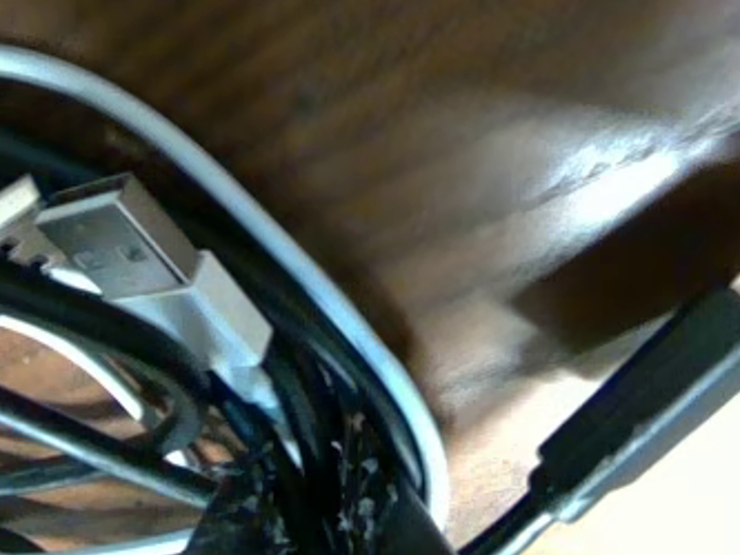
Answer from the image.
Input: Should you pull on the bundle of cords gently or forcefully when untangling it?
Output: Gently
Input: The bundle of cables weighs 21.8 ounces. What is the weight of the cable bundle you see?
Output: 21.8 ounces
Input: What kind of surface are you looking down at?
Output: A brown wood-grain surface
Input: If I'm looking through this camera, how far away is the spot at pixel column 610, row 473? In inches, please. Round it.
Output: around 3 in
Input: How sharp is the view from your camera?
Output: The image is soft and blurry, with little fine detail.
